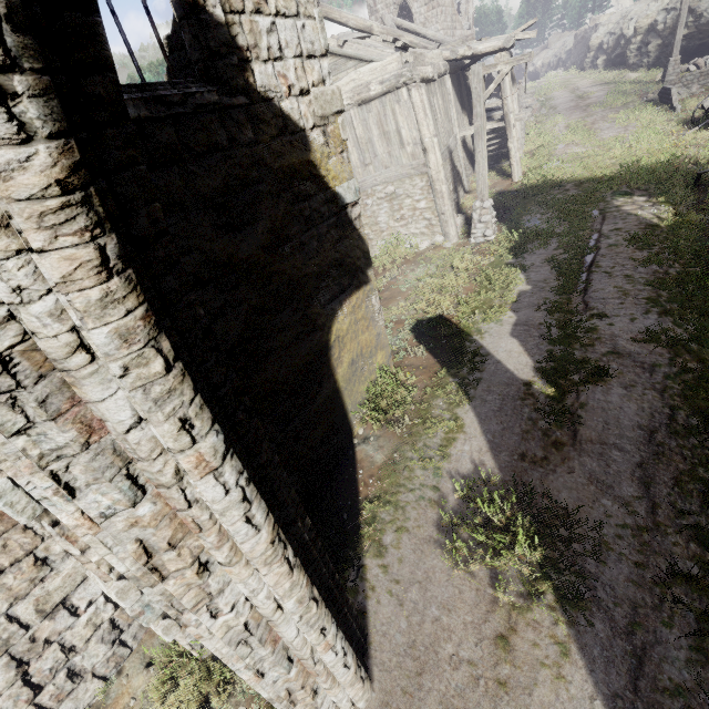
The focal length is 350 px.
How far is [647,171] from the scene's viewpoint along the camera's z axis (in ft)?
39.4

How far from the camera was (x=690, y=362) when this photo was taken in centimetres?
613

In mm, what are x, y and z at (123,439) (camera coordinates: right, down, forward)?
(-1084, 398, 1664)

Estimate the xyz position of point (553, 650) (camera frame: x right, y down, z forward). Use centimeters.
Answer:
(220, 328, 393)

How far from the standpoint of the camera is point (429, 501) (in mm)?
5641

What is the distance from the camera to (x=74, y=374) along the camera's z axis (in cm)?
146

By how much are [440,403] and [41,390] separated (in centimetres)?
643

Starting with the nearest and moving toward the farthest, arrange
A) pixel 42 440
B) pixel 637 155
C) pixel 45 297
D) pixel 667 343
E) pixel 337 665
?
pixel 45 297 < pixel 42 440 < pixel 337 665 < pixel 667 343 < pixel 637 155

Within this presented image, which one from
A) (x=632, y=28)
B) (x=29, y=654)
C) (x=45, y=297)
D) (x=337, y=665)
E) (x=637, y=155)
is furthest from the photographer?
(x=632, y=28)

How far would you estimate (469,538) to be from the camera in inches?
198

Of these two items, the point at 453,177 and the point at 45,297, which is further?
the point at 453,177

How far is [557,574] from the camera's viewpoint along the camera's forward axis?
4441mm

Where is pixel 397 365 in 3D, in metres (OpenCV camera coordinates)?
(1.02, 0.25, 8.49)

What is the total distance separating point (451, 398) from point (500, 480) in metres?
1.92

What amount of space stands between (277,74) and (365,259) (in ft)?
10.0

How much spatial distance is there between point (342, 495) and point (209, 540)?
4.44 m

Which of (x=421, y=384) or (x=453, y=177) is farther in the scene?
(x=453, y=177)

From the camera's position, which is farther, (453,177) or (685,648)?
(453,177)

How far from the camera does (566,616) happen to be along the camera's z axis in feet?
13.5

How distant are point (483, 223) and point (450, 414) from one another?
778cm

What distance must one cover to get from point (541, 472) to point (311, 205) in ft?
17.7

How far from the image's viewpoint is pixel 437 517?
5.39m

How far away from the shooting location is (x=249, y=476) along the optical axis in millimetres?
2301
